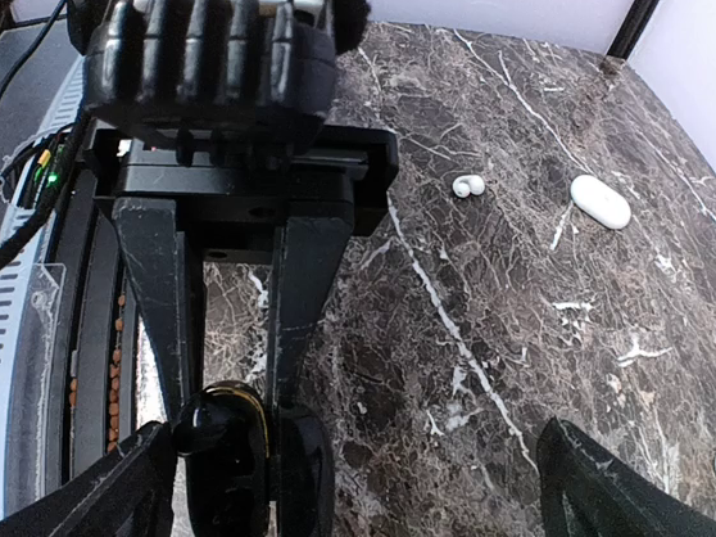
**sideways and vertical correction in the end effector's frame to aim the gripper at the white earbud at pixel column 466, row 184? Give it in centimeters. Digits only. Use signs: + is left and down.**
-9, 3

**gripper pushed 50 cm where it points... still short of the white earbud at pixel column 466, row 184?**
No.

